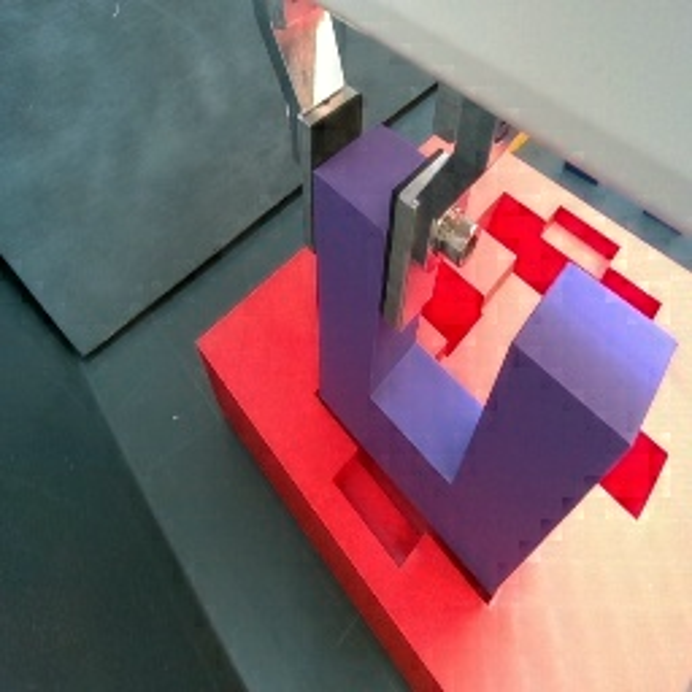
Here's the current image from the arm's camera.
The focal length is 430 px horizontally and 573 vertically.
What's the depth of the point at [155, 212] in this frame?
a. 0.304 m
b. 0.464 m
a
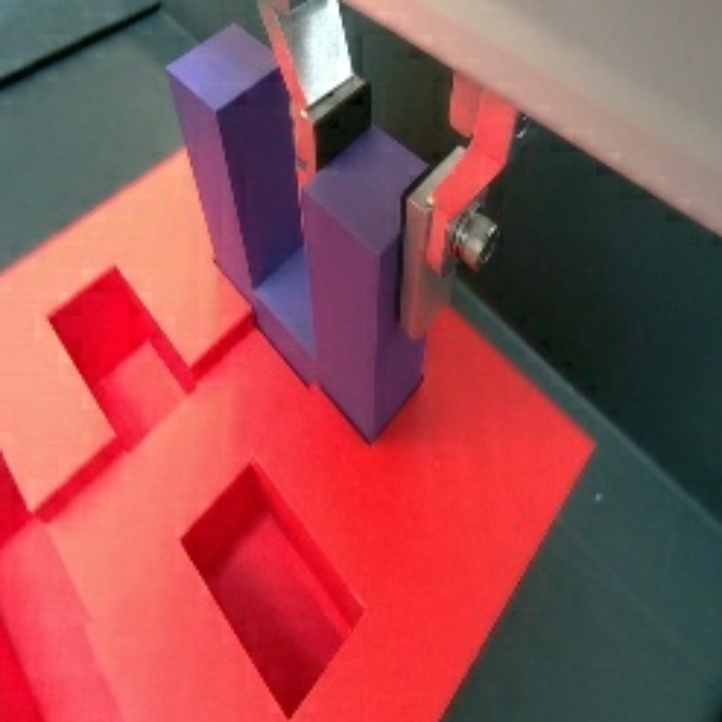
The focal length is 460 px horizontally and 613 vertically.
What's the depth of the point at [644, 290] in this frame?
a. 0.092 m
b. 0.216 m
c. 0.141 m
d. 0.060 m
b
